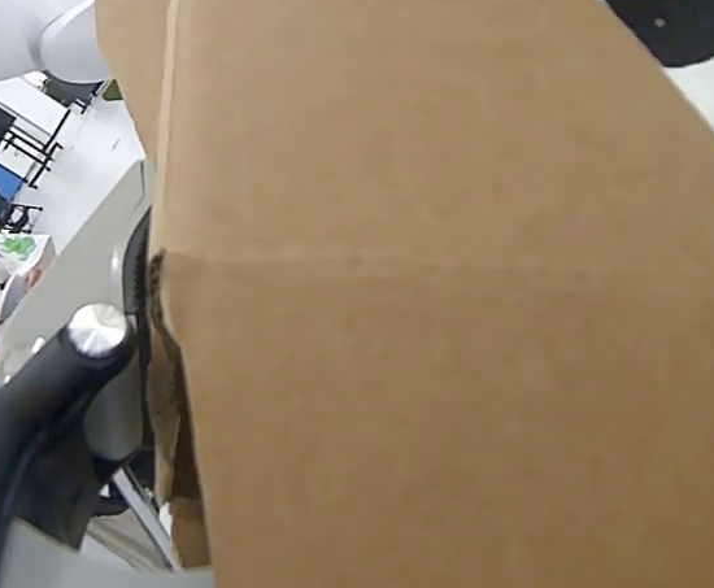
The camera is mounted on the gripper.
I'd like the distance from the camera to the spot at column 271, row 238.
2.8 in.
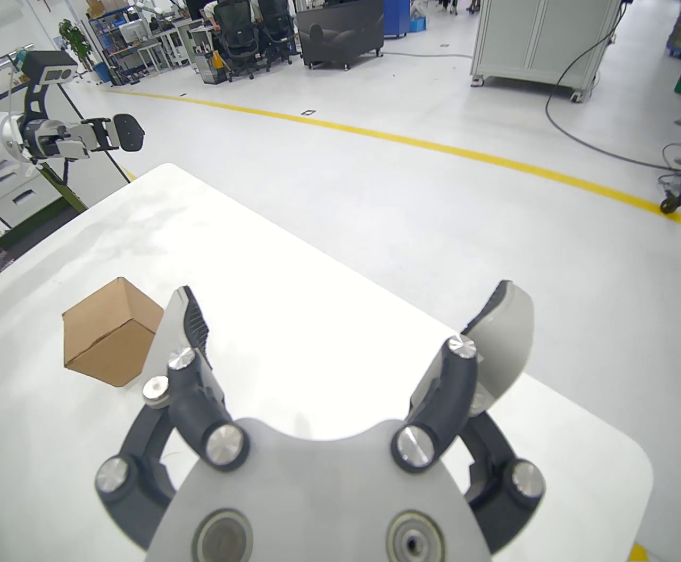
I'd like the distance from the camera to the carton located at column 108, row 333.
10.1 in.
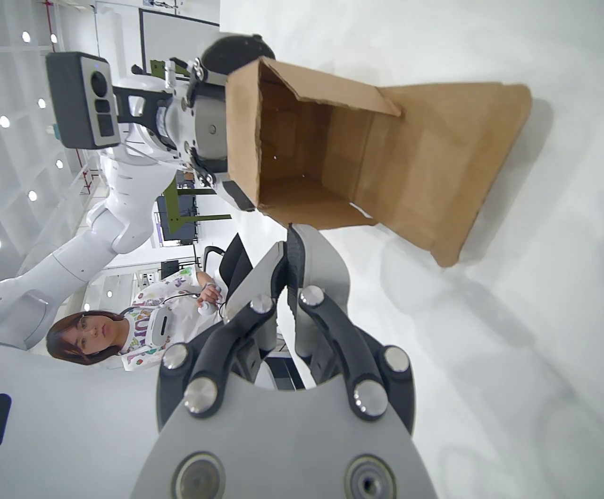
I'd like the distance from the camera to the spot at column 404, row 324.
6.0 in.
